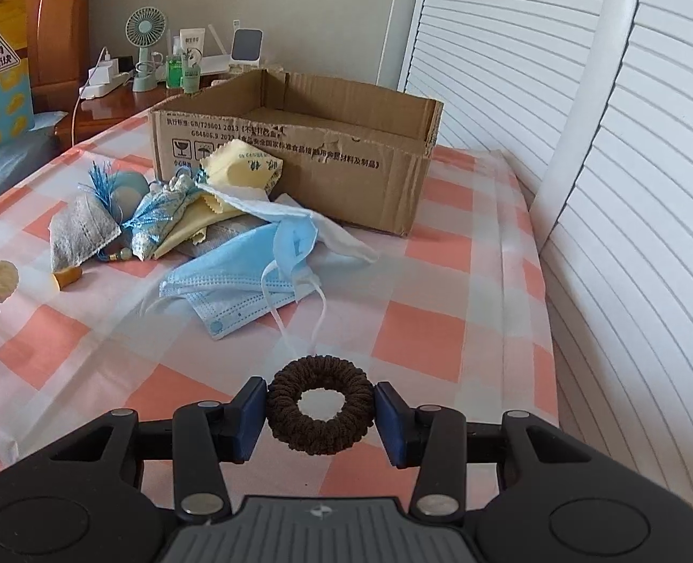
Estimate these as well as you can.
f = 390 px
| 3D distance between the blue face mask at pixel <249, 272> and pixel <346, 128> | 33.3 cm |
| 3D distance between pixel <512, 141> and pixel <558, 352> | 33.3 cm |
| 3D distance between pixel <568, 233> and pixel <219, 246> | 36.4 cm |
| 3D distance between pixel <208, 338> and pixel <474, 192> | 34.2 cm |
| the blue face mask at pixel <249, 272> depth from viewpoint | 25.3 cm |
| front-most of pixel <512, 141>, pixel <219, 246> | pixel <219, 246> |
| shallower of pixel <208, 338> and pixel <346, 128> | pixel <208, 338> |
